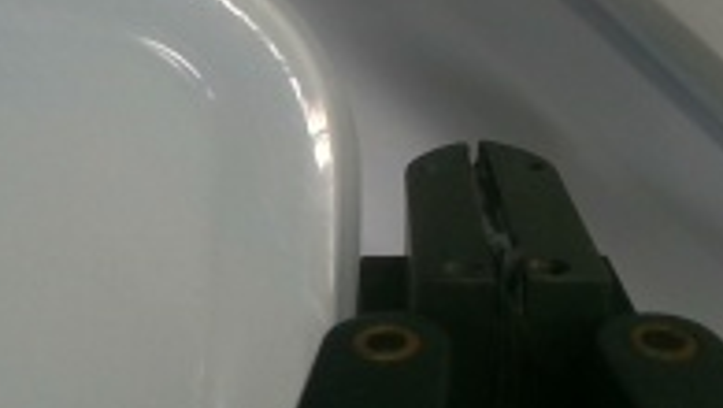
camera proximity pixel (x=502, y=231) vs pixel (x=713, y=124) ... pixel (x=502, y=231)
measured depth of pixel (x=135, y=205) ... 5.8in
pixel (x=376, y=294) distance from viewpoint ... 3.5in
